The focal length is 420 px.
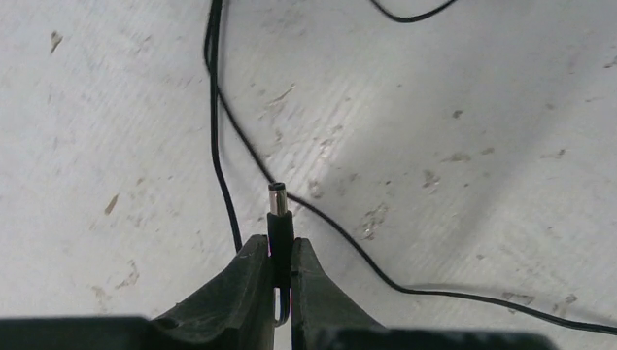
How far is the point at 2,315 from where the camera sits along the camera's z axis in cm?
24.0

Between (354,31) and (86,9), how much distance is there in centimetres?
14.0

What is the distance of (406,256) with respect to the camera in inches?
8.20

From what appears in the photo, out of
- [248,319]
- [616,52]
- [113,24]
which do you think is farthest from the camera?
[113,24]

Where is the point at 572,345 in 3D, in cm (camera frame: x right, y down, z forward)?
(12.8, 8.3, 20.1)

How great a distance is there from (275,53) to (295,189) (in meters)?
0.067

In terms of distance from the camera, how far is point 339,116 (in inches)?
8.19

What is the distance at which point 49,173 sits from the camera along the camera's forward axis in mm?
230

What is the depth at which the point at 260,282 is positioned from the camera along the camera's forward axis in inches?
3.92

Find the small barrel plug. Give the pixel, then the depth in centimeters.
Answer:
[279, 210], 13.1 centimeters

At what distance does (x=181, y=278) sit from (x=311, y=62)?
132 mm

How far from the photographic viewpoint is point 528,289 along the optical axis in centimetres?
20.2

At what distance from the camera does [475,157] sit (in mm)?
201

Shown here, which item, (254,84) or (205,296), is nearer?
(205,296)

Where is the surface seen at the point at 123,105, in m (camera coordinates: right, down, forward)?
(-0.098, -0.037, 0.222)

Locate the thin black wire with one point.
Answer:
(215, 106)

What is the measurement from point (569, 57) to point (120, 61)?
21.8cm

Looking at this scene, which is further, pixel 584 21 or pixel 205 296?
pixel 584 21

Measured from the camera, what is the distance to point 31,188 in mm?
232
